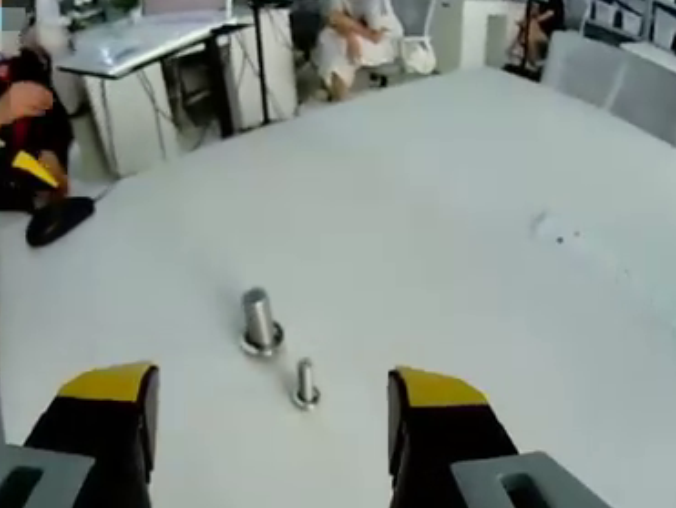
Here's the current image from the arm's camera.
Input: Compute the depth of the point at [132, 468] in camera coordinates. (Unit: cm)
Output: approximately 7cm
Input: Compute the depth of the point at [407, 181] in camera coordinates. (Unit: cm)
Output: approximately 51cm
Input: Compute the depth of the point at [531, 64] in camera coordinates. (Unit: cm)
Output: approximately 303cm
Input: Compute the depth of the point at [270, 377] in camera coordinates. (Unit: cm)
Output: approximately 30cm
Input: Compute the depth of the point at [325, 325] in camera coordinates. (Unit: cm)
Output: approximately 34cm
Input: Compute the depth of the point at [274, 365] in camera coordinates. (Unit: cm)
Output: approximately 30cm
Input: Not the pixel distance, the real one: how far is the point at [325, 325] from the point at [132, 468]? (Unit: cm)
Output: approximately 27cm
